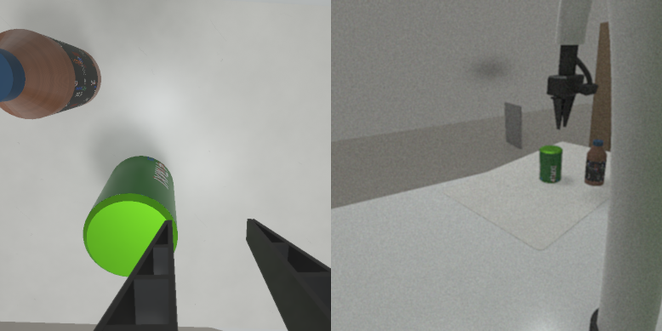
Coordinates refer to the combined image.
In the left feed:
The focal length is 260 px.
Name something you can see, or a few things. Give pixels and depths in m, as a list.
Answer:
- can (130, 214): 0.199 m
- bottle (28, 74): 0.156 m

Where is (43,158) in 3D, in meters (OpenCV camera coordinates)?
(-0.137, -0.009, 0.299)

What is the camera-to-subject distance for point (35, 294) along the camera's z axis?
0.358 metres

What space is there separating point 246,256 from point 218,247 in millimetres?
38

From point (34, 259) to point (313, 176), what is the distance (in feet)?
1.166

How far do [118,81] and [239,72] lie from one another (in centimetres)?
12.7

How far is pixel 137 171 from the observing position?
245 mm

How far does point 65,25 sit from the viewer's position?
0.841 ft

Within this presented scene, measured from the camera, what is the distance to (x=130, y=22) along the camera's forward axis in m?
0.256

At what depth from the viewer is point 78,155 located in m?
0.299

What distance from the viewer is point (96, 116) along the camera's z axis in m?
0.285

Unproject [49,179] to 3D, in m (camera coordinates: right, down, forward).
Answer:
(-0.133, 0.015, 0.308)

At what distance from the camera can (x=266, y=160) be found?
301mm

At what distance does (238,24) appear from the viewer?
256mm

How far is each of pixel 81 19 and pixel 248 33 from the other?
0.550 ft
